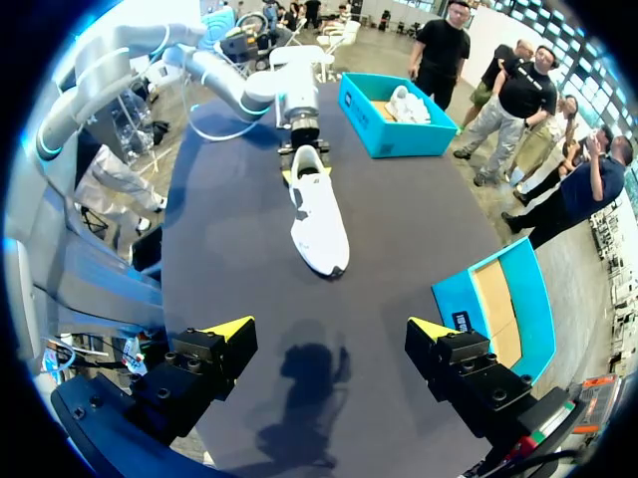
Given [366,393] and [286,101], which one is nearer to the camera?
[366,393]

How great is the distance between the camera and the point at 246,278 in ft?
1.398

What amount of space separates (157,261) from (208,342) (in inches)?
49.06

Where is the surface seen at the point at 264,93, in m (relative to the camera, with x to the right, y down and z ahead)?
(-0.173, -0.388, 0.413)

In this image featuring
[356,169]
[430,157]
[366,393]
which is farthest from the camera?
[430,157]

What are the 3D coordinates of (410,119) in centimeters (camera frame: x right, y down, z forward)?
(27.7, -44.6, 61.7)

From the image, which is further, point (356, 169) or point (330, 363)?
point (356, 169)

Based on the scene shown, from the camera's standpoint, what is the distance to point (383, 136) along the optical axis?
0.518 meters

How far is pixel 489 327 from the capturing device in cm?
42.2

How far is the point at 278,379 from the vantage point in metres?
0.351

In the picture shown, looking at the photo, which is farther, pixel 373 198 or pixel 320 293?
pixel 373 198

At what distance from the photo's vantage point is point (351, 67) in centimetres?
254.6

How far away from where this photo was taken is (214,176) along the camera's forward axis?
52.2cm

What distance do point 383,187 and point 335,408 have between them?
22.08 inches

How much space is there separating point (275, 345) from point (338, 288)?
0.179 metres

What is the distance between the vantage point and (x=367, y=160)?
23.32 inches

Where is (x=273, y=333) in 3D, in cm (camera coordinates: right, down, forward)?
(-12.0, 18.0, 38.9)

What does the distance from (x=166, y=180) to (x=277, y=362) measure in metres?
2.003

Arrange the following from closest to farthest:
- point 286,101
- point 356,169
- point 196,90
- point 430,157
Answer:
1. point 286,101
2. point 356,169
3. point 430,157
4. point 196,90

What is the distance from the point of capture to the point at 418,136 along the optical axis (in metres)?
0.541

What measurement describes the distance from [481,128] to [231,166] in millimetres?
2182

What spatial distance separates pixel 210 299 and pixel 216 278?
0.050 m

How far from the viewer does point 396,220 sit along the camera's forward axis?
1.707 ft
